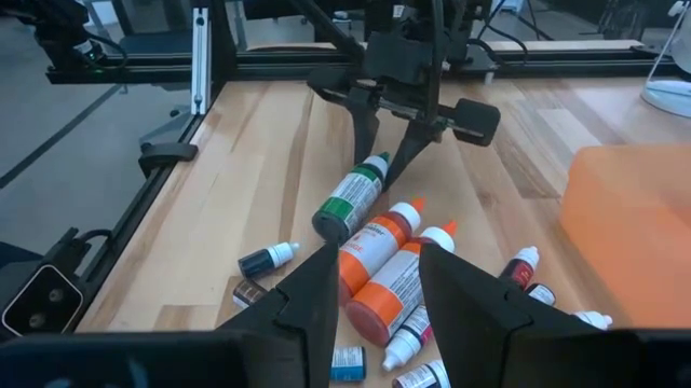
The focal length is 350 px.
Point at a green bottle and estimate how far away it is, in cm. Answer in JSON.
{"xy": [348, 199], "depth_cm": 29.3}
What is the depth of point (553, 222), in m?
0.32
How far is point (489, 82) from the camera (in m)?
0.55
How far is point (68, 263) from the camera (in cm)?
24.9
